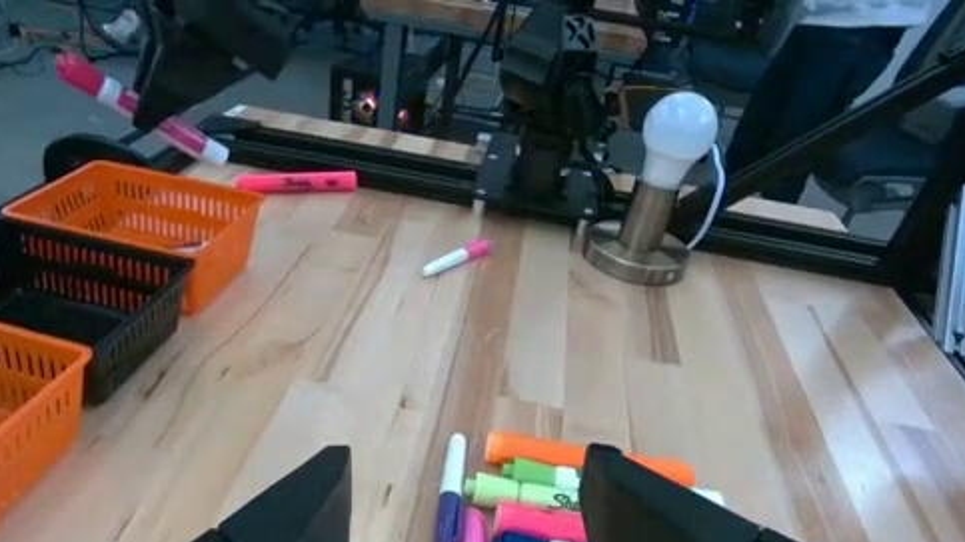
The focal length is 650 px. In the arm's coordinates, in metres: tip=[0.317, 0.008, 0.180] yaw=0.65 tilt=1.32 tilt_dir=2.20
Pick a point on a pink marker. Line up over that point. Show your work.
Pink marker: pixel (80, 77)
Where the gripper would land: below the picture
Gap right in the picture ≈ -0.217 m
Gap up in the picture ≈ 0.354 m
Picture right, in the arm's axes = (cos(yaw), sin(yaw)) = (cos(0.65), sin(0.65)) = (0.796, 0.605)
Picture up, in the arm's axes = (-sin(yaw), cos(yaw)) = (-0.605, 0.796)
Move = gap right × picture right + gap up × picture up = -0.217 × (0.796, 0.605) + 0.354 × (-0.605, 0.796) = (-0.387, 0.150) m
Goal = tip + move = (0.317, 0.008) + (-0.387, 0.150) = (-0.070, 0.158) m
Length of the move = √((-0.387)² + 0.150²) = 0.415 m
Already lined up (within 0.02 m)? 0.415 ≥ 0.02, so no
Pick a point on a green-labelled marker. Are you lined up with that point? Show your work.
Green-labelled marker: pixel (530, 471)
Where the gripper would land: below the picture
Gap right in the picture ≈ 0.067 m
Gap up in the picture ≈ 0.187 m
Picture right, in the arm's axes = (cos(yaw), sin(yaw)) = (cos(0.65), sin(0.65)) = (0.796, 0.605)
Picture up, in the arm's axes = (-sin(yaw), cos(yaw)) = (-0.605, 0.796)
Move = gap right × picture right + gap up × picture up = 0.067 × (0.796, 0.605) + 0.187 × (-0.605, 0.796) = (-0.060, 0.189) m
Goal = tip + move = (0.317, 0.008) + (-0.060, 0.189) = (0.257, 0.197) m
Length of the move = √((-0.060)² + 0.189²) = 0.198 m
Lined up (within 0.02 m)? 0.198 ≥ 0.02, so no
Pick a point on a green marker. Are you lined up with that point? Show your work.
Green marker: pixel (490, 489)
Where the gripper would land: below the picture
Gap right in the picture ≈ 0.043 m
Gap up in the picture ≈ 0.172 m
Picture right, in the arm's axes = (cos(yaw), sin(yaw)) = (cos(0.65), sin(0.65)) = (0.796, 0.605)
Picture up, in the arm's axes = (-sin(yaw), cos(yaw)) = (-0.605, 0.796)
Move = gap right × picture right + gap up × picture up = 0.043 × (0.796, 0.605) + 0.172 × (-0.605, 0.796) = (-0.070, 0.163) m
Goal = tip + move = (0.317, 0.008) + (-0.070, 0.163) = (0.247, 0.171) m
Length of the move = √((-0.070)² + 0.163²) = 0.177 m
Lined up (within 0.02 m)? 0.177 ≥ 0.02, so no
